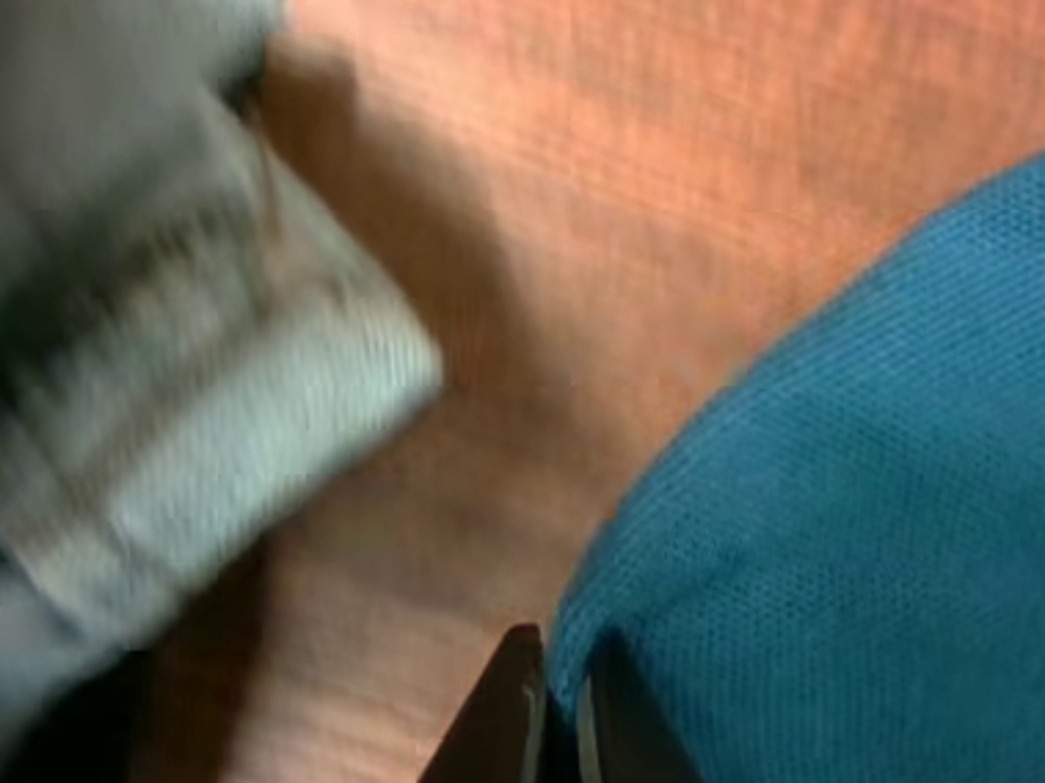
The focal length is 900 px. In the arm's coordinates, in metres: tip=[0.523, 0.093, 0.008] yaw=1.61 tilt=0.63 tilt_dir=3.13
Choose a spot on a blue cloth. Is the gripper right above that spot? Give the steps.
Blue cloth: at (1016, 574)
Spot straight below the gripper: (560, 645)
Gap right in the picture: about 0.060 m
Gap up in the picture: about 0.009 m
Picture right, in the arm's axes = (cos(yaw), sin(yaw)) = (cos(1.61), sin(1.61)) = (-0.039, 0.999)
Picture up, in the arm's axes = (-sin(yaw), cos(yaw)) = (-0.999, -0.039)
Move = gap right * picture right + gap up * picture up = 0.060 * (-0.039, 0.999) + 0.009 * (-0.999, -0.039) = (-0.011, 0.060) m
Goal = tip + move = (0.523, 0.093) + (-0.011, 0.060) = (0.512, 0.153) m
Distance to move = sqrt((-0.011)^2 + 0.060^2) = 0.061 m
Lined up (within 0.02 m)? 0.061 >= 0.02, so no
